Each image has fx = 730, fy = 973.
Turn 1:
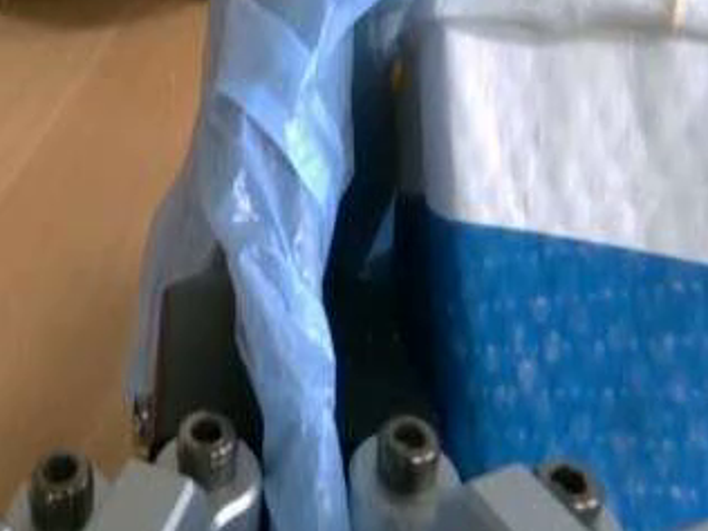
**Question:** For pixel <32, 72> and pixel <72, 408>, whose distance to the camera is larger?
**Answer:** pixel <32, 72>

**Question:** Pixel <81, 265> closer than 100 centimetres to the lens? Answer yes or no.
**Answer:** yes

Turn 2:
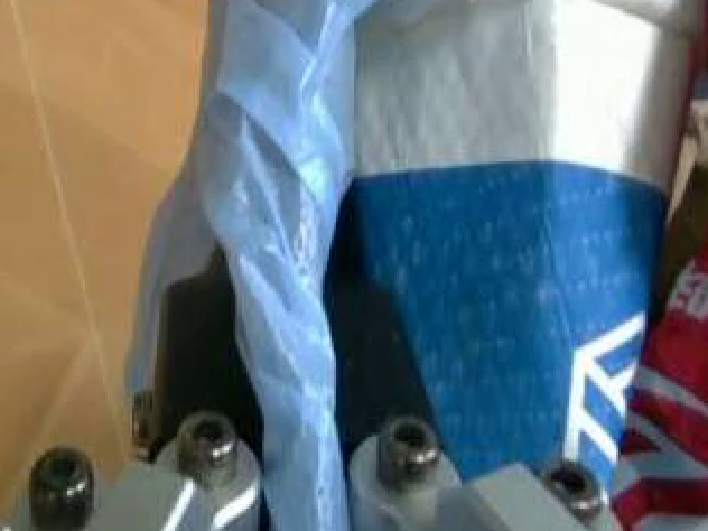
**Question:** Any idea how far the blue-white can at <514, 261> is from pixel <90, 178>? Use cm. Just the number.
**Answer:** 52.6

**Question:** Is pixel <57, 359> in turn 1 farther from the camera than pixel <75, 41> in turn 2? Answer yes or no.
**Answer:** no

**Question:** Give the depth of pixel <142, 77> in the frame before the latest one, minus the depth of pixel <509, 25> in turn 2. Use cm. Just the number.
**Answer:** 47.9

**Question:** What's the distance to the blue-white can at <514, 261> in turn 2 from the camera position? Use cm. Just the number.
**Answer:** 13.5

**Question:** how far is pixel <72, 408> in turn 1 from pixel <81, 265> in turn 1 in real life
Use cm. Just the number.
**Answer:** 8.9

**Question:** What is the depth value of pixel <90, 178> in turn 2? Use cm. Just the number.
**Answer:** 59.4

